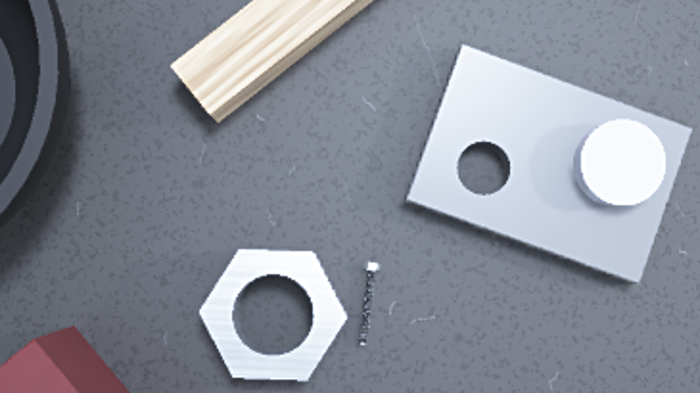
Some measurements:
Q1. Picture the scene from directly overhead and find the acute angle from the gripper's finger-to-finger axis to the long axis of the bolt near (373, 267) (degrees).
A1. 81

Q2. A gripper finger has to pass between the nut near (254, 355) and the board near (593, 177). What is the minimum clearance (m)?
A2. 0.033

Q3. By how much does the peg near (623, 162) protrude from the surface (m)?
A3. 0.009

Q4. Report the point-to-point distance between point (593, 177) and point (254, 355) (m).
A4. 0.117

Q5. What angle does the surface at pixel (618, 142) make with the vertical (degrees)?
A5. 90

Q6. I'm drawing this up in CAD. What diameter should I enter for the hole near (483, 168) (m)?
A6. 0.017

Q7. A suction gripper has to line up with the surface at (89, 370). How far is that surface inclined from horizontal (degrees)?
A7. 90

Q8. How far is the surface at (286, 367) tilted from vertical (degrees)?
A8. 90

